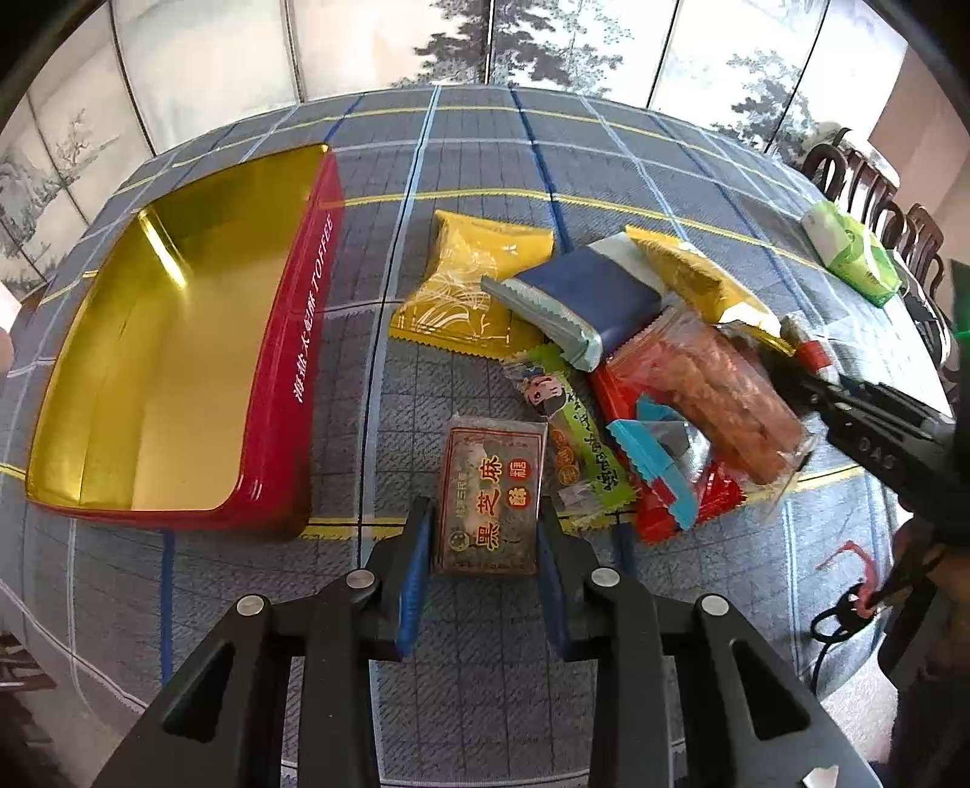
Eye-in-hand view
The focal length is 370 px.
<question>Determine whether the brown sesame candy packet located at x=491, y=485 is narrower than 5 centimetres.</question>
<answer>yep</answer>
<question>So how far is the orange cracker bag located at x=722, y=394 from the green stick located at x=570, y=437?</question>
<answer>6.8 centimetres</answer>
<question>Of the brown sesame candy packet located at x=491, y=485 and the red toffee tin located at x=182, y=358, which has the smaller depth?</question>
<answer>the brown sesame candy packet</answer>
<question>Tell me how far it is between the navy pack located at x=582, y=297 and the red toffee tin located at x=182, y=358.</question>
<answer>22.0 centimetres</answer>
